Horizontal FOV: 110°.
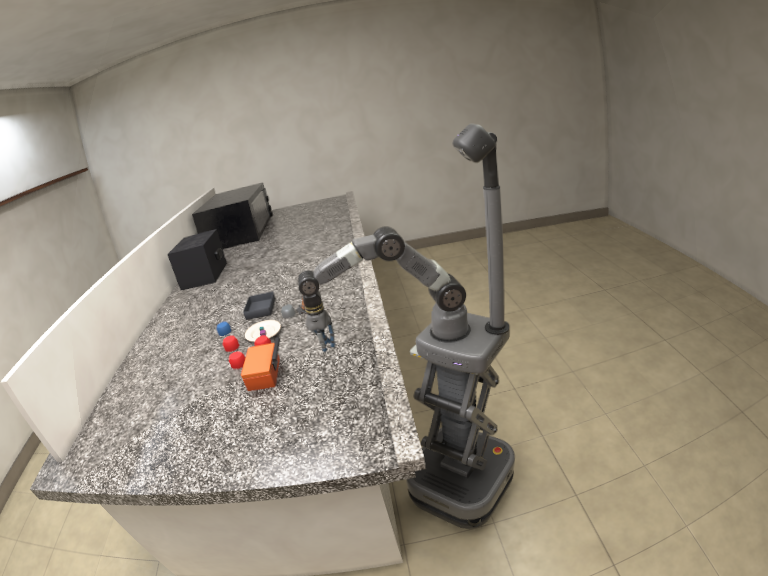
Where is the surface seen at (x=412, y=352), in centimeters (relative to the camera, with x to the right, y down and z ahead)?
(10.6, 24.0, 146.8)

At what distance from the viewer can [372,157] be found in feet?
14.54

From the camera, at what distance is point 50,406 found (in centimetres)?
108.8

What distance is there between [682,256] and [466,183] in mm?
2762

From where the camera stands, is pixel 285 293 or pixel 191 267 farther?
pixel 191 267

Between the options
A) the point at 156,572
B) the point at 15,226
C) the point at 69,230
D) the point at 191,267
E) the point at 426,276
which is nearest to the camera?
the point at 426,276

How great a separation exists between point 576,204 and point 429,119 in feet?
7.80

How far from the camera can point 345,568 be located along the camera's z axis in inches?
59.80

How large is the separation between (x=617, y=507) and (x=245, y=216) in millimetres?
3088

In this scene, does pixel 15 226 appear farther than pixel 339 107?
No

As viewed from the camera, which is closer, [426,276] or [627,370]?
[426,276]

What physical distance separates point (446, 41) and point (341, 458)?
4447mm

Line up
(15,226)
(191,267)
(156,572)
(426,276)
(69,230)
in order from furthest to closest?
(69,230) → (15,226) → (191,267) → (156,572) → (426,276)

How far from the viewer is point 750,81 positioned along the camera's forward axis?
2.12 m

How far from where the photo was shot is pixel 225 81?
3809 mm

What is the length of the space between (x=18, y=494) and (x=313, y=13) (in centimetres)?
536.8

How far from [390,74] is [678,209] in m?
3.63

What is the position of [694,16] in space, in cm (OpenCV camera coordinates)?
(306.3, -267.8, 242.4)

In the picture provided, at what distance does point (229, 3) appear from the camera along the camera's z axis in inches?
112.24

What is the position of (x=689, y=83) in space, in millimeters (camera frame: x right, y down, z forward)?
(3153, -2110, 2882)

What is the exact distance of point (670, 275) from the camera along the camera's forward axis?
3.35 meters

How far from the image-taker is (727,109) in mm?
2513

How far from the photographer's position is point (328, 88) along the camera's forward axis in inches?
158.26
